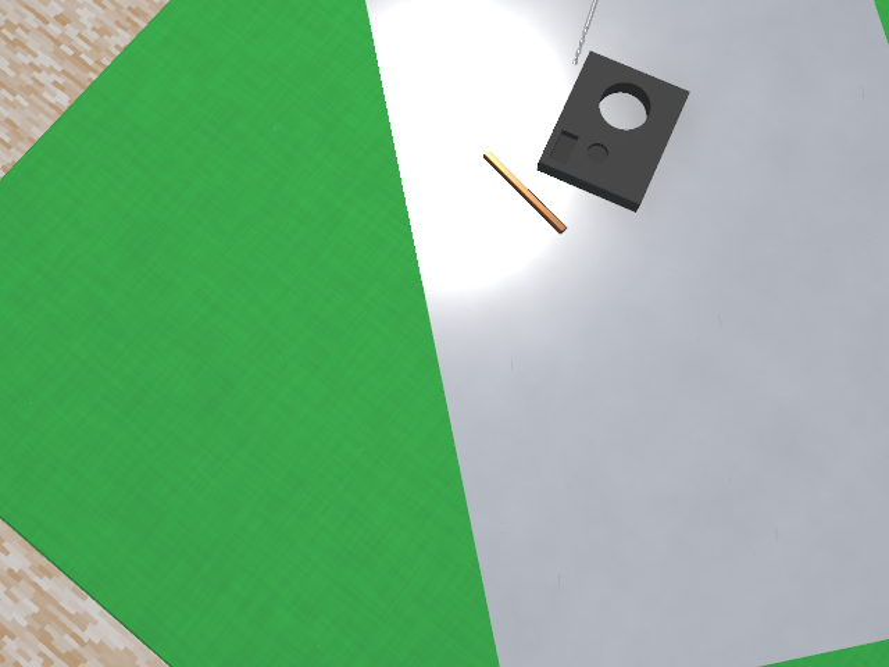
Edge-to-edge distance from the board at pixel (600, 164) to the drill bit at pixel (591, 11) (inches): 0.2
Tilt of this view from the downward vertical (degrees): 13
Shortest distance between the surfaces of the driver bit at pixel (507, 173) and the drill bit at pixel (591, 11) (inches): 3.8
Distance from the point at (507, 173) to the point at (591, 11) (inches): 5.9
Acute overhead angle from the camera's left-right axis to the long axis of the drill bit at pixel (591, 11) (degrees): 72
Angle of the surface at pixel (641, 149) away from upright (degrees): 90
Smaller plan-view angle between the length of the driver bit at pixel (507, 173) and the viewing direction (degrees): 42
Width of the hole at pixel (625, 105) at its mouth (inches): 1.5
